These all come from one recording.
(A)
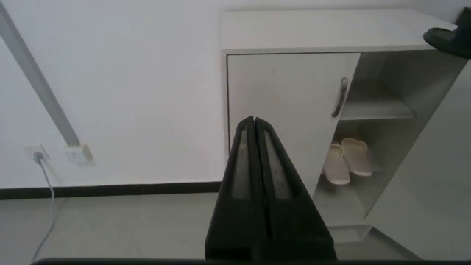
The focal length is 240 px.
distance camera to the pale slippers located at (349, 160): 0.700 metres
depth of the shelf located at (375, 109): 0.588 metres
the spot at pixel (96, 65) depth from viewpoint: 0.649 metres
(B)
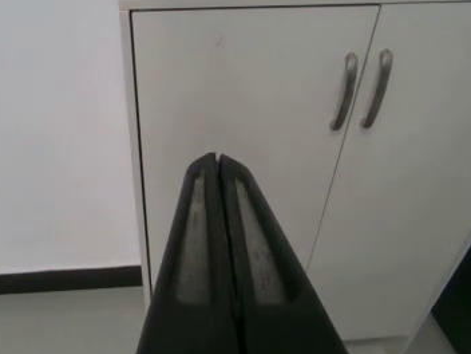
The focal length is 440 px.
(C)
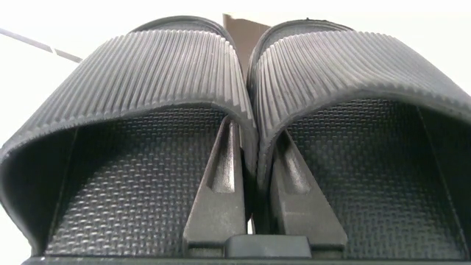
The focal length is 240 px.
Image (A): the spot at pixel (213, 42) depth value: 0.620 metres
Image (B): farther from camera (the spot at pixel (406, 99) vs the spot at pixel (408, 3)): The spot at pixel (406, 99)
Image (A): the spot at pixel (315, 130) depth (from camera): 0.502 metres
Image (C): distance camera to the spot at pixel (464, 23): 0.322 metres
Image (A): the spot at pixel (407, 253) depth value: 0.822 metres
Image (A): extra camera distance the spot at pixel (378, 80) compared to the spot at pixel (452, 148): 0.187 metres
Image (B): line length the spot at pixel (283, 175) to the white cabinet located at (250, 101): 0.110 metres
